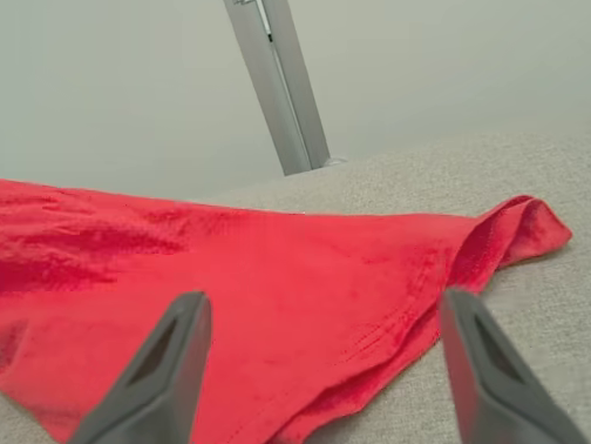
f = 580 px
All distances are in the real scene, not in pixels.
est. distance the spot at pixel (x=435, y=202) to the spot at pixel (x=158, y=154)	0.546 metres
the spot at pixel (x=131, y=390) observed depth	0.085 metres
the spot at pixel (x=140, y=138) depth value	0.818 metres
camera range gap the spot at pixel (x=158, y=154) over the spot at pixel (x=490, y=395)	0.744 metres
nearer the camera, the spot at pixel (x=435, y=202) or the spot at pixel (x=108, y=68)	the spot at pixel (x=435, y=202)
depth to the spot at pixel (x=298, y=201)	0.434 metres
